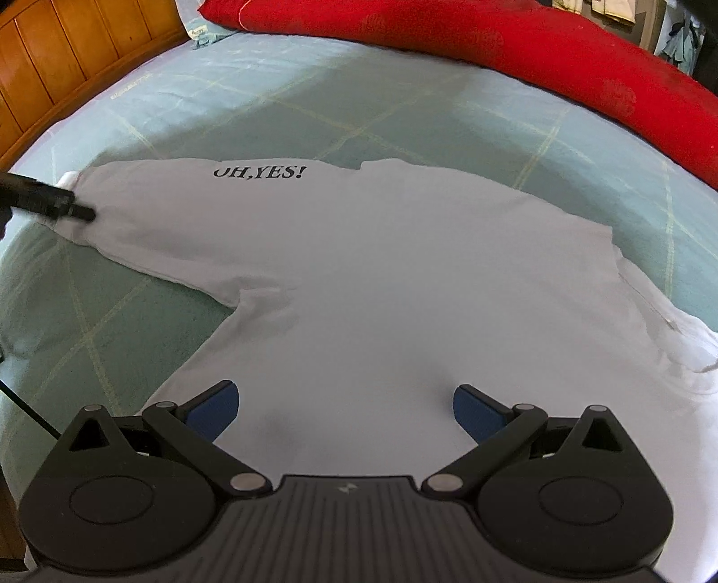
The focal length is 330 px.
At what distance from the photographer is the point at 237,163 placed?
0.270 meters

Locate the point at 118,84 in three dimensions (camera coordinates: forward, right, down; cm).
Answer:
(56.3, -59.1, -58.1)

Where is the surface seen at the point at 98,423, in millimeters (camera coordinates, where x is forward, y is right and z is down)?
(67, -66, 30)

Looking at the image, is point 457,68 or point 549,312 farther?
point 457,68

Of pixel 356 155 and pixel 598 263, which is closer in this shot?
pixel 598 263

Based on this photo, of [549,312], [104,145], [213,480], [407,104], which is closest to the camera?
[213,480]

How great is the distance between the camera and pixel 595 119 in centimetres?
29.3

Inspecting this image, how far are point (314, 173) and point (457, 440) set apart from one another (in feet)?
0.690

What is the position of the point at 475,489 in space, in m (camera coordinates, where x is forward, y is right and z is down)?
(0.056, 0.025, 0.035)

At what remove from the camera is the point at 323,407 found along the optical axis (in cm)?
16.0

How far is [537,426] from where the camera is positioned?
75mm

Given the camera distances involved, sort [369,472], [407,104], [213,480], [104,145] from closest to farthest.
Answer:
1. [213,480]
2. [369,472]
3. [407,104]
4. [104,145]

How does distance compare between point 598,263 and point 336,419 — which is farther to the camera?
point 598,263

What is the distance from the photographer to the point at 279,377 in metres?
0.170

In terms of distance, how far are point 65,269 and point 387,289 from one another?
0.298 m

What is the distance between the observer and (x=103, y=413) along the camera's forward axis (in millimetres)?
72

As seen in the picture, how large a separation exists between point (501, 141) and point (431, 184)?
11.5 centimetres

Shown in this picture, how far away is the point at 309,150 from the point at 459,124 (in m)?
0.150

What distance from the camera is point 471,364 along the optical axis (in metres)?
0.162

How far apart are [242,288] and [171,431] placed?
136mm

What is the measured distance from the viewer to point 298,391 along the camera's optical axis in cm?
16.6

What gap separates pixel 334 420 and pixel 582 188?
27.7cm

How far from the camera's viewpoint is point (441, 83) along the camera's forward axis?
0.334 meters
